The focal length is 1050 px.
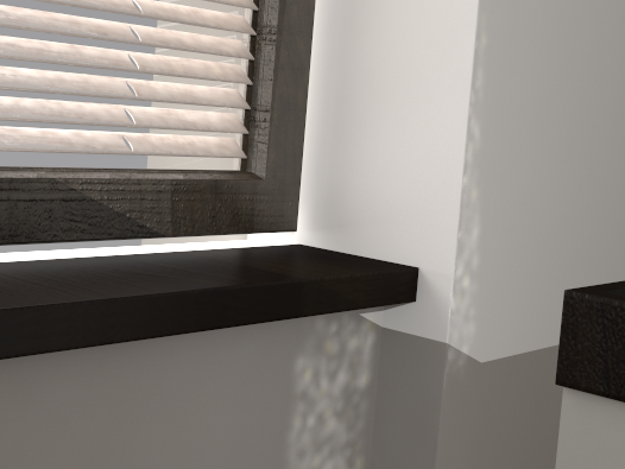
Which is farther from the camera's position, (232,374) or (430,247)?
(430,247)

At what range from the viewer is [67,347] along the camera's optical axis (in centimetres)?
104

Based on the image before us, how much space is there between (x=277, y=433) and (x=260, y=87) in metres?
0.48

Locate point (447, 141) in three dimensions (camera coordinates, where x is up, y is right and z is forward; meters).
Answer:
(0.12, 0.18, 1.41)

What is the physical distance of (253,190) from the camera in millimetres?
1485

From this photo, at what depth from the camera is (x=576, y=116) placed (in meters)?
1.60

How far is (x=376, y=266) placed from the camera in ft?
4.67

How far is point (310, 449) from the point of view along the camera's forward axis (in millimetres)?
1415

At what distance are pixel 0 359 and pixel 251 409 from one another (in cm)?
41

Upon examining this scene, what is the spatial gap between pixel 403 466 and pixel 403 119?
482mm

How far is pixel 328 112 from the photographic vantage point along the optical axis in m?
1.55

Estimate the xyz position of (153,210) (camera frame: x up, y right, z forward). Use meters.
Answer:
(0.03, -0.20, 1.36)

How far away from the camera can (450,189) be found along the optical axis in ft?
4.61

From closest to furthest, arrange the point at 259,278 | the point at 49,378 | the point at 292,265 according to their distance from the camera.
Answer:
the point at 49,378, the point at 259,278, the point at 292,265

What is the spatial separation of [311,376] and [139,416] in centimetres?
28

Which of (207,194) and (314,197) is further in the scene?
(314,197)

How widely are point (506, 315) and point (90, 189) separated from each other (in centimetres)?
62

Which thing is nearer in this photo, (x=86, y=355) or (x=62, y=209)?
(x=86, y=355)

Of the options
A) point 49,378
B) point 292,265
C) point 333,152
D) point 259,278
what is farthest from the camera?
point 333,152

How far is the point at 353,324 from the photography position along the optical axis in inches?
56.9

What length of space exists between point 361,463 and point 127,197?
507 mm

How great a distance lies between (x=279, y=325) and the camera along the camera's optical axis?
1.34m

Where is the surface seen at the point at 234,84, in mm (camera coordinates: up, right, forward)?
(239, -124, 1680)
